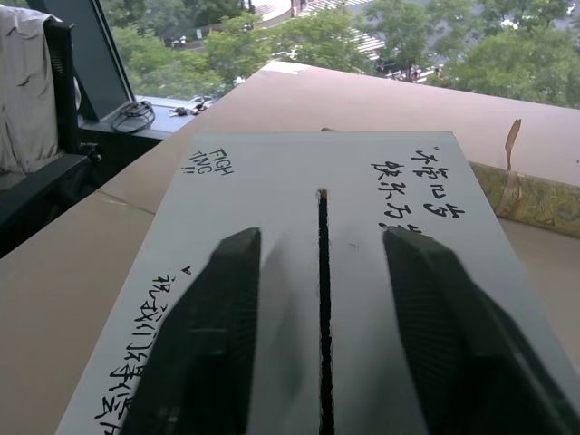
Which has more distance from the camera: the spot at (235, 172) or the white box near (273, 236)?
(A) the white box near (273, 236)
(B) the spot at (235, 172)
B
Which has more distance from the camera: the spot at (439, 279) or the spot at (538, 326)?
(A) the spot at (538, 326)
(B) the spot at (439, 279)
A
Which has more distance from the camera: the spot at (130, 333) or the spot at (319, 162)?
(A) the spot at (319, 162)
(B) the spot at (130, 333)
A
I'm wondering how far the spot at (130, 333) is from the white box near (273, 236).
(A) 5.4 cm
(B) 10.1 cm
(C) 2.8 cm
A
How far away from the viewer does the spot at (431, 275) sit?
(A) 7.5 cm
(B) 2.8 cm
(C) 1.8 cm
(D) 4.6 cm
A
The spot at (176, 305) is how far from the camera?
(A) 7.0 cm
(B) 4.4 cm
A
